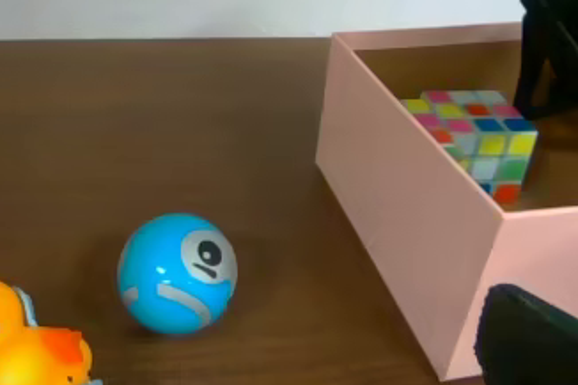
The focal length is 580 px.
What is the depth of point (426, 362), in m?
0.28
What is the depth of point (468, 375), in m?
0.27
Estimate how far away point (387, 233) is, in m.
0.32
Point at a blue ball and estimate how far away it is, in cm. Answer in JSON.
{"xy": [176, 261], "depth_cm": 26.0}
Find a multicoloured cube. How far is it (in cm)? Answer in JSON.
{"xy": [483, 132], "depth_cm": 32.7}
